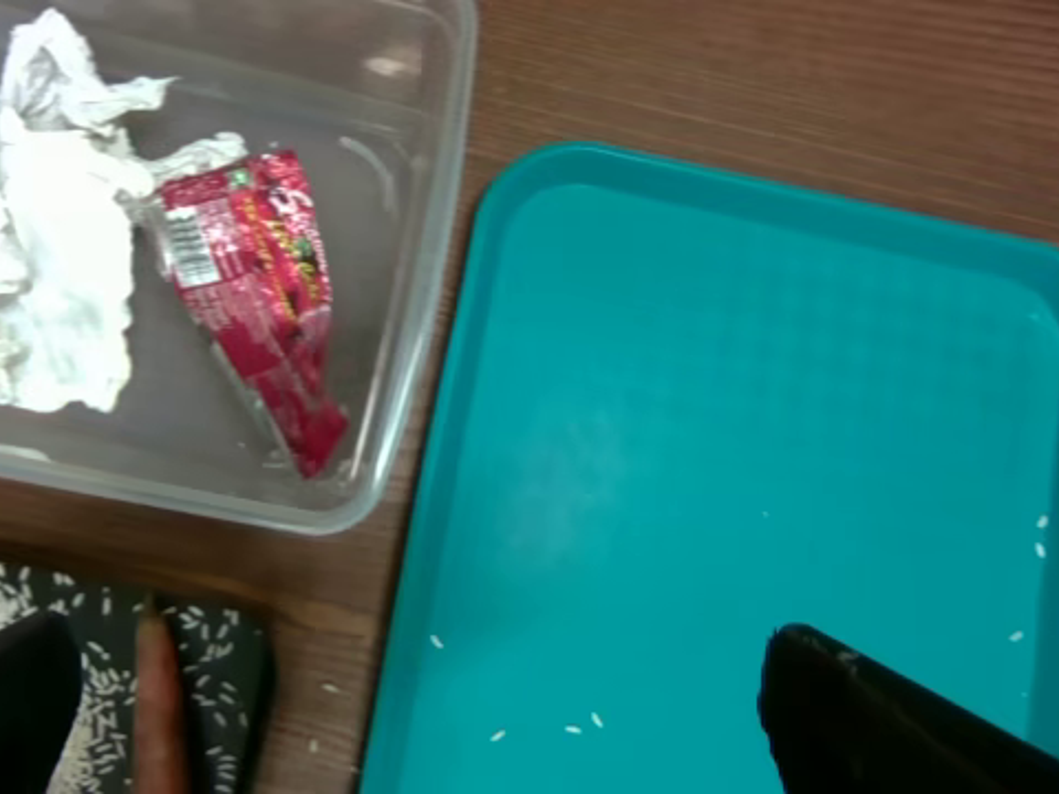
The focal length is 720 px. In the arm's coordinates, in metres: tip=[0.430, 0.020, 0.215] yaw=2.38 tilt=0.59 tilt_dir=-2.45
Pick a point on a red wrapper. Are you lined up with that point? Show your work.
Red wrapper: pixel (241, 245)
Going straight down, the gripper lands at: (383, 538)
Gap right in the picture ≈ -0.061 m
Gap up in the picture ≈ 0.121 m
Picture right, in the arm's axes = (cos(yaw), sin(yaw)) = (cos(2.38), sin(2.38)) = (-0.724, 0.690)
Picture up, in the arm's axes = (-sin(yaw), cos(yaw)) = (-0.690, -0.724)
Move = gap right · picture right + gap up · picture up = -0.061 · (-0.724, 0.690) + 0.121 · (-0.690, -0.724) = (-0.039, -0.130) m
New position = tip + move = (0.430, 0.020) + (-0.039, -0.130) = (0.391, -0.110) m
Distance to move = √((-0.039)² + (-0.130)²) = 0.136 m
Lined up (within 0.02 m)? 0.136 ≥ 0.02, so no
